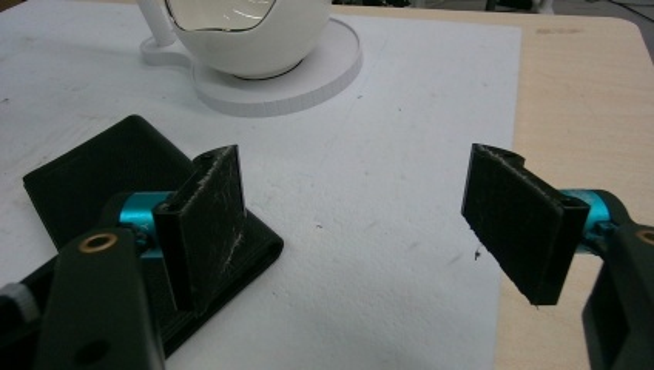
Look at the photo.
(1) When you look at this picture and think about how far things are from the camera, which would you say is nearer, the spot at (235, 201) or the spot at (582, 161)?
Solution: The spot at (235, 201) sits closer.
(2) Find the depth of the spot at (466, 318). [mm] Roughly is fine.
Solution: That's 162 millimeters.
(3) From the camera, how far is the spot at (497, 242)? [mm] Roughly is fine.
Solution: Its depth is about 94 millimeters.
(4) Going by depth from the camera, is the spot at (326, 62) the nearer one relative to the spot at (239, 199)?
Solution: nope
